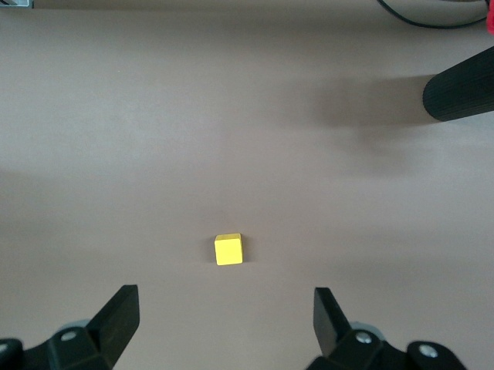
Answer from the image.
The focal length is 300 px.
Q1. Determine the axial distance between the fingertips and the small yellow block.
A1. 0.403 m

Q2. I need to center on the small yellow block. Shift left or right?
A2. left

